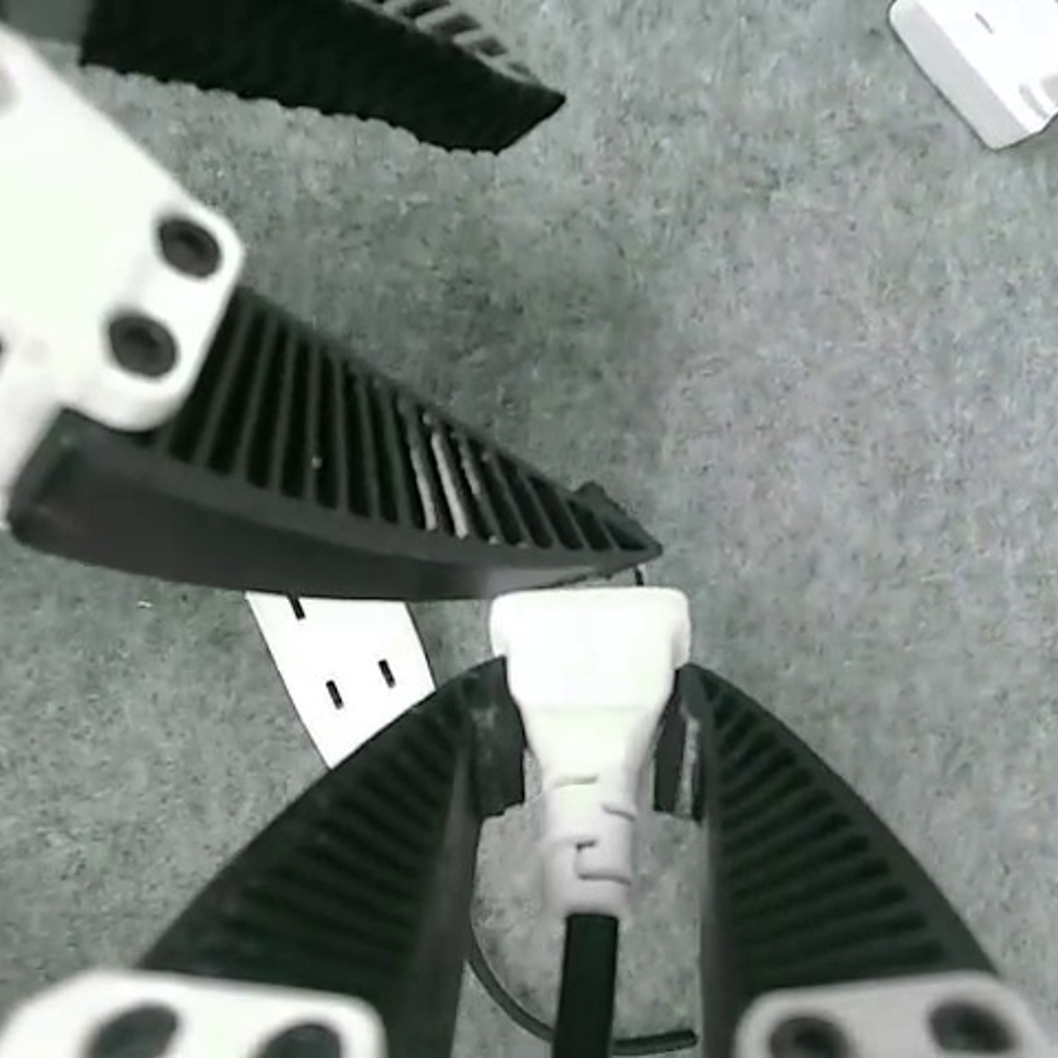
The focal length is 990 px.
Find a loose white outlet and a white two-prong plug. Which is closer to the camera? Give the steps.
Loose white outlet: at (344, 671), depth ≈ 21.6 cm
White two-prong plug: at (587, 699), depth ≈ 11.3 cm
Depths: 11.3 < 21.6
Closer: white two-prong plug
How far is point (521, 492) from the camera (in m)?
0.110
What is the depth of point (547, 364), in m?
0.244
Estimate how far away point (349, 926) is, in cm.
8.2
